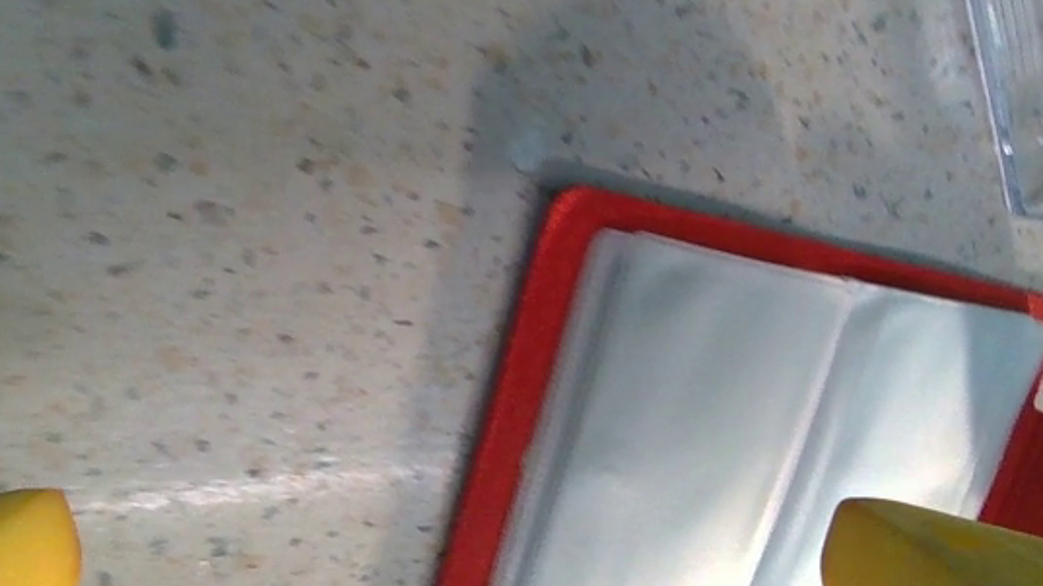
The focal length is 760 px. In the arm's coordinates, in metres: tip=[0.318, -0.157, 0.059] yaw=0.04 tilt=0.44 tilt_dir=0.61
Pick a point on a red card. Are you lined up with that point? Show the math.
Red card: pixel (1022, 501)
Going straight down, the gripper lands at: (351, 388)
Offset right in the image ≈ 0.180 m
Offset up in the image ≈ -0.057 m
Image right, in the arm's axes = (cos(yaw), sin(yaw)) = (cos(0.04), sin(0.04)) = (0.999, 0.040)
Image up, in the arm's axes = (-sin(yaw), cos(yaw)) = (-0.040, 0.999)
Move = offset right * image right + offset up * image up = 0.180 * (0.999, 0.040) + (-0.057) * (-0.040, 0.999) = (0.182, -0.050) m
Goal = tip + move = (0.318, -0.157) + (0.182, -0.050) = (0.500, -0.207) m
Distance to move = sqrt(0.182^2 + (-0.050)^2) = 0.189 m
Lined up (within 0.02 m)? 0.189 >= 0.02, so no
